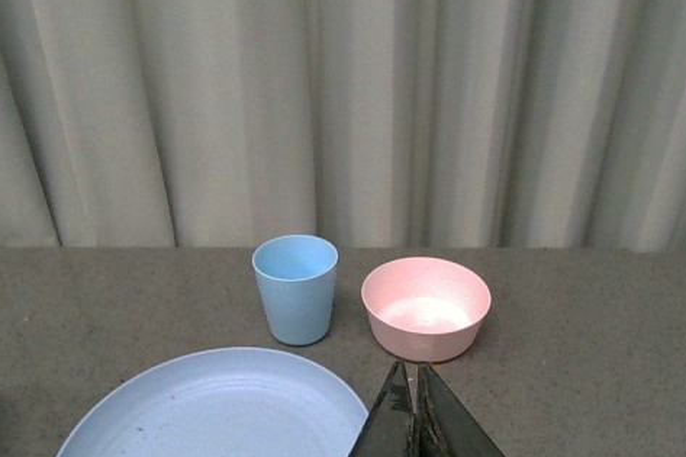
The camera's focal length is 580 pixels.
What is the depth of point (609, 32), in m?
0.572
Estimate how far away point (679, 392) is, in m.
0.483
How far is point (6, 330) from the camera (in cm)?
56.1
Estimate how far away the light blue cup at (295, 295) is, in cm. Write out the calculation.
Real span: about 10.3 cm
Edge pixels: (295, 235), (295, 344)
Apparent span = 344 - 235 = 109 px
Depth = focal length * real span / apparent span = 580 * 10.3 / 109 = 54.8 cm
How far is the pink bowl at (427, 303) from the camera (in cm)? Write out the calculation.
Real span: about 11.3 cm
Edge pixels: (367, 309), (488, 309)
Apparent span = 488 - 367 = 121 px
Depth = focal length * real span / apparent span = 580 * 11.3 / 121 = 54.2 cm
